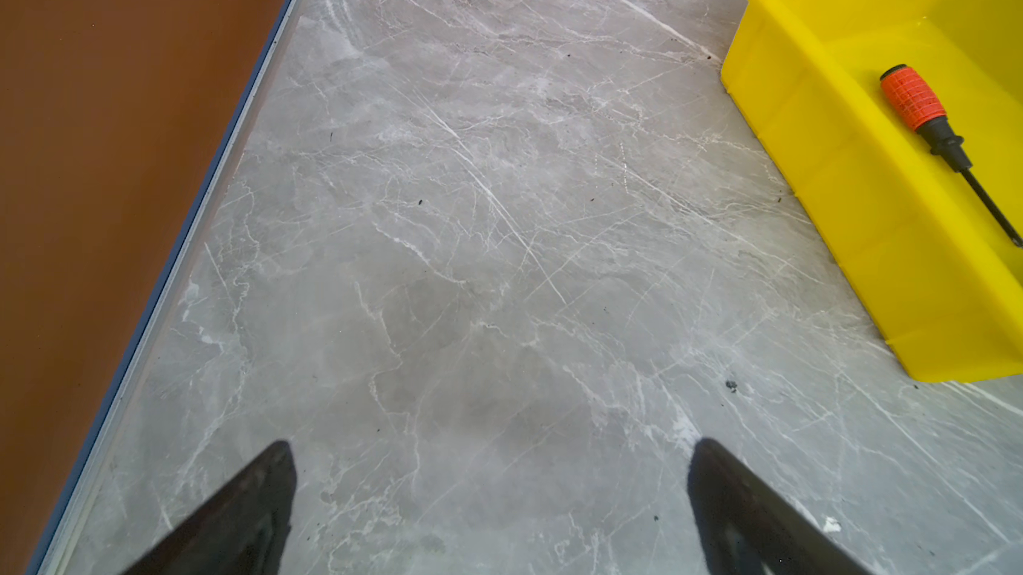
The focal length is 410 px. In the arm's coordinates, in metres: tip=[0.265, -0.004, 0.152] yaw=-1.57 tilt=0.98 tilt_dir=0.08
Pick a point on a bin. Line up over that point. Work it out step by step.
Bin: at (839, 202)
Spot straight below the gripper: (524, 471)
Error right in the image ≈ 0.182 m
Error up in the image ≈ 0.120 m
Image right, in the arm's axes = (cos(yaw), sin(yaw)) = (cos(-1.57), sin(-1.57)) = (0.001, -1.000)
Image up, in the arm's axes = (-sin(yaw), cos(yaw)) = (1.000, 0.001)
Move = error right · image right + error up · image up = 0.182 · (0.001, -1.000) + 0.120 · (1.000, 0.001) = (0.120, -0.182) m
New position = tip + move = (0.265, -0.004) + (0.120, -0.182) = (0.385, -0.186) m
Distance to move = √(0.120² + (-0.182)²) = 0.218 m
Lined up before the move (within 0.02 m)? 0.218 ≥ 0.02, so no
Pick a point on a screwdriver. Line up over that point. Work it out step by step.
Screwdriver: at (934, 127)
Spot straight below the gripper: (524, 471)
Error right in the image ≈ 0.265 m
Error up in the image ≈ 0.174 m
Image right, in the arm's axes = (cos(yaw), sin(yaw)) = (cos(-1.57), sin(-1.57)) = (0.001, -1.000)
Image up, in the arm's axes = (-sin(yaw), cos(yaw)) = (1.000, 0.001)
Move = error right · image right + error up · image up = 0.265 · (0.001, -1.000) + 0.174 · (1.000, 0.001) = (0.174, -0.265) m
New position = tip + move = (0.265, -0.004) + (0.174, -0.265) = (0.439, -0.269) m
Distance to move = √(0.174² + (-0.265)²) = 0.317 m
Lined up before the move (within 0.02 m)? 0.317 ≥ 0.02, so no
